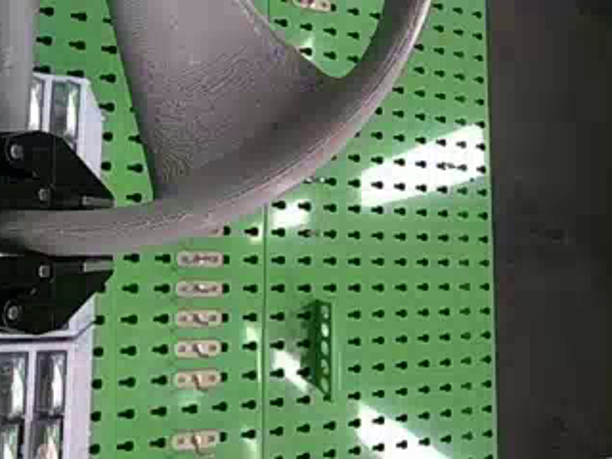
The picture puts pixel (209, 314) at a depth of 682 millimetres.
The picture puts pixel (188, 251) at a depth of 681 millimetres.
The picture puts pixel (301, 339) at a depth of 734 millimetres.
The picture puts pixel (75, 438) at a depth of 505 millimetres.
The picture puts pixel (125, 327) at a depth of 639 millimetres.
